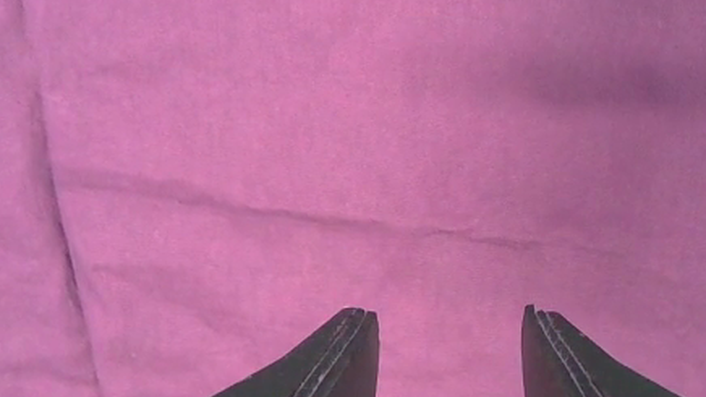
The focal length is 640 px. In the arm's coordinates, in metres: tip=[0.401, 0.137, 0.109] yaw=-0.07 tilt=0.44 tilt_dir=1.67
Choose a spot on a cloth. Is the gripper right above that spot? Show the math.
Cloth: pixel (642, 91)
Going straight down, the gripper lands at: (462, 175)
Error right in the image: about 0.062 m
Error up in the image: about 0.031 m
Image right, in the arm's axes = (cos(yaw), sin(yaw)) = (cos(-0.07), sin(-0.07)) = (0.998, -0.070)
Image up, in the arm's axes = (-sin(yaw), cos(yaw)) = (0.070, 0.998)
Move = error right * image right + error up * image up = 0.062 * (0.998, -0.070) + 0.031 * (0.070, 0.998) = (0.064, 0.027) m
Goal = tip + move = (0.401, 0.137) + (0.064, 0.027) = (0.465, 0.164) m
Length of the move = sqrt(0.064^2 + 0.027^2) = 0.069 m
Lined up (within 0.02 m)? 0.069 >= 0.02, so no
